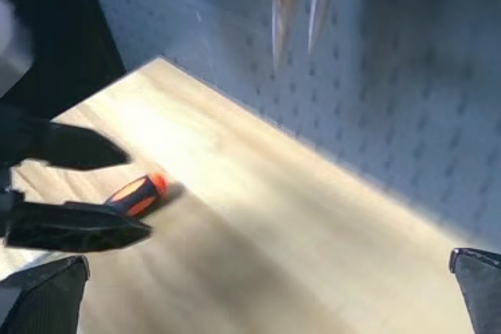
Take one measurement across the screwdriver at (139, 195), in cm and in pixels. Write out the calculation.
Actual size ≈ 3.0 cm
Edges: (129, 182), (150, 210)
Size in pixels = √((150 - 129)² + (210 - 182)²) = 35 px
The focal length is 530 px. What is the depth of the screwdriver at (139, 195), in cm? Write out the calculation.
Depth = focal length × actual size / size in pixels = 530 × 3.0 / 35 = 45.4 cm
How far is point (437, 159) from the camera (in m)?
0.335
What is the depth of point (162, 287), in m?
0.391
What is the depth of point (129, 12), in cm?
62.2
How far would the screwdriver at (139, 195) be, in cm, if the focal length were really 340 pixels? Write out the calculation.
Depth = focal length × actual size / size in pixels = 340 × 3.0 / 35 = 29.1 cm
